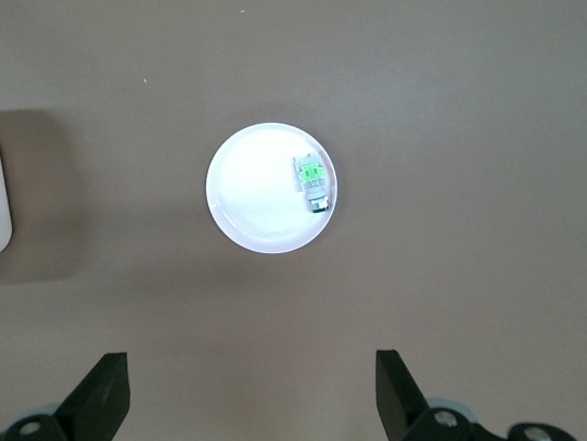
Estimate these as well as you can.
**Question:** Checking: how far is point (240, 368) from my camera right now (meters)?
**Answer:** 0.656

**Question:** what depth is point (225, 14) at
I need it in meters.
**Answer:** 0.564

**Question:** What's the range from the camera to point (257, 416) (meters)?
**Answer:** 0.670

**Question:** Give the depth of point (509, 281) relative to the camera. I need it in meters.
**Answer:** 0.629

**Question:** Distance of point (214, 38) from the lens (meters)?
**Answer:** 0.570

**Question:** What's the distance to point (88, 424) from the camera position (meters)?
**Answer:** 0.119

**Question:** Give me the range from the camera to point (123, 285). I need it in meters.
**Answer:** 0.633

